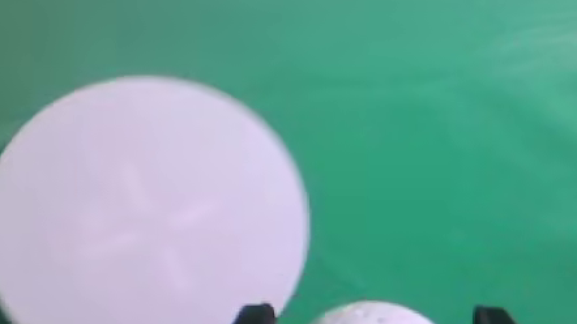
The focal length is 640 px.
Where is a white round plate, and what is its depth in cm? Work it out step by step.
Position in the image: (145, 207)
Edges: (8, 318), (273, 132)
Apparent size = sqrt((273 - 8)^2 + (318 - 132)^2) = 324 px
Physical size ≈ 12.3 cm
Distance from the camera = focal length * physical size / apparent size = 640 * 12.3 / 324 = 24.3 cm
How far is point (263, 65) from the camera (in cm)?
26.8
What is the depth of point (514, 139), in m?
0.279
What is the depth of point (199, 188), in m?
0.259
